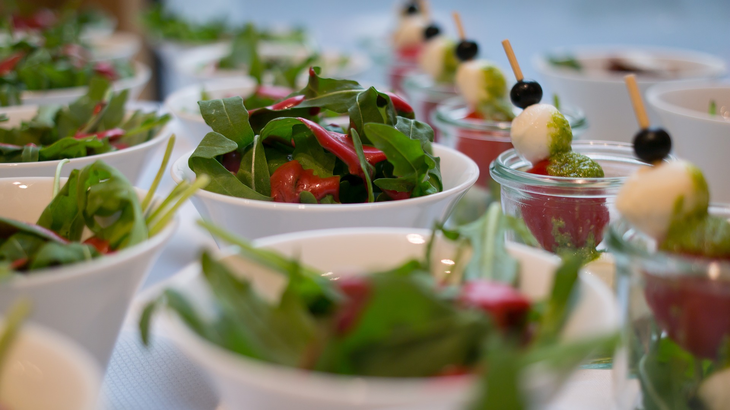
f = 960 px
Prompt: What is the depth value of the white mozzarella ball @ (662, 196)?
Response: 27.6 cm

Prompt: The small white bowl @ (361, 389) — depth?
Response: 22.3 cm

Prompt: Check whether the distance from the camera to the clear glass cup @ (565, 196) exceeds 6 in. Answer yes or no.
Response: yes

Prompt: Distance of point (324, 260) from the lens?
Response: 29.3 cm

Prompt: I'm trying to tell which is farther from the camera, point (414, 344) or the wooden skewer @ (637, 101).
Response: the wooden skewer @ (637, 101)

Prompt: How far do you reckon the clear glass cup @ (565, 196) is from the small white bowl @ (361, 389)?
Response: 14.2 cm

